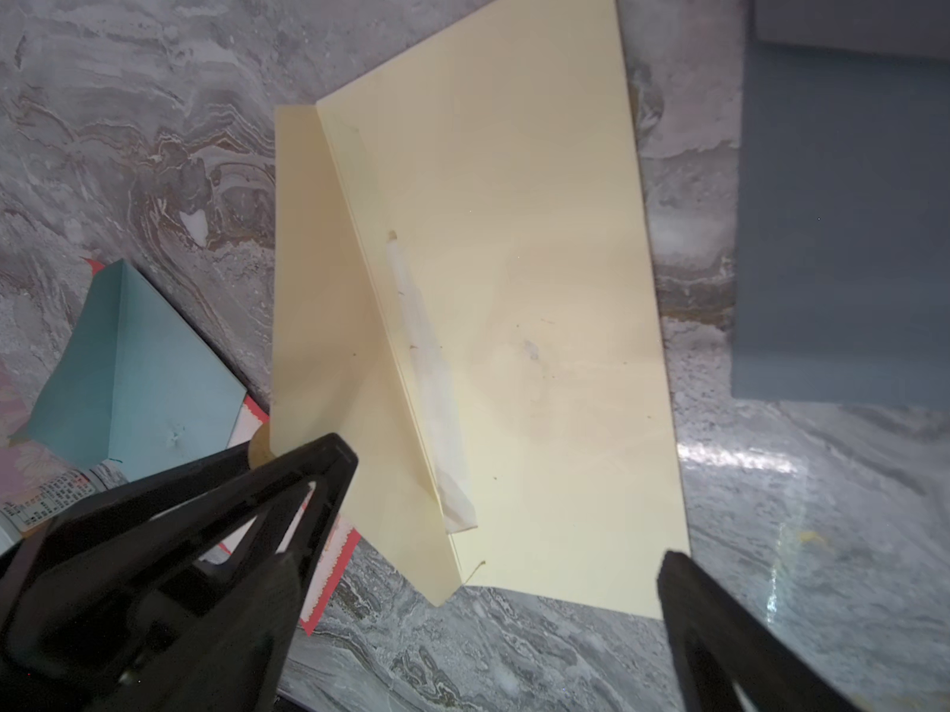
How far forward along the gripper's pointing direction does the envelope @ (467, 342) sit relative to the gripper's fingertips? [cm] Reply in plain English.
Along the gripper's pointing direction, the envelope @ (467, 342) lies ahead of the fingertips by 8.7 cm.
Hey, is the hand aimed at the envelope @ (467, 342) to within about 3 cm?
yes
